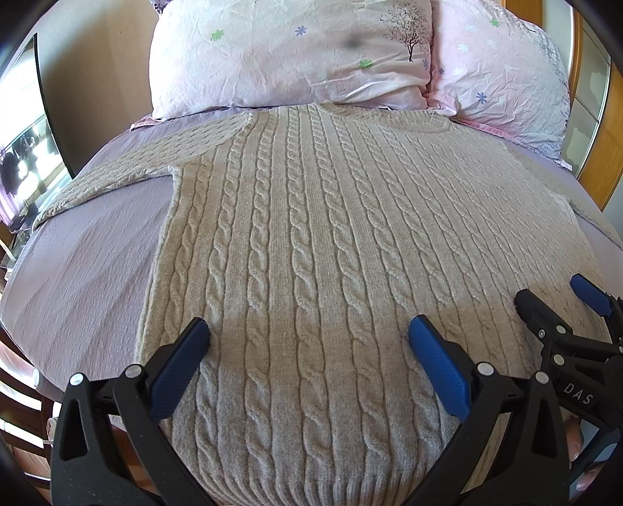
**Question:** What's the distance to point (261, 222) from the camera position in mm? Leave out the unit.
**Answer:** 143

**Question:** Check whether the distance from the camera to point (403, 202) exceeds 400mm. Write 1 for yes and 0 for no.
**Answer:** 0

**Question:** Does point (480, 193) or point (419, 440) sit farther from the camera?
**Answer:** point (480, 193)

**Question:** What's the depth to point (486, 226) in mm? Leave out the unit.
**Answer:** 144

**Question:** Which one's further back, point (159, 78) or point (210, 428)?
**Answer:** point (159, 78)

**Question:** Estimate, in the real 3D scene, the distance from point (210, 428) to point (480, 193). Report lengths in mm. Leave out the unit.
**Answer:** 250

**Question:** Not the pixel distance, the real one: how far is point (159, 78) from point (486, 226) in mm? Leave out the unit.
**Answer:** 529

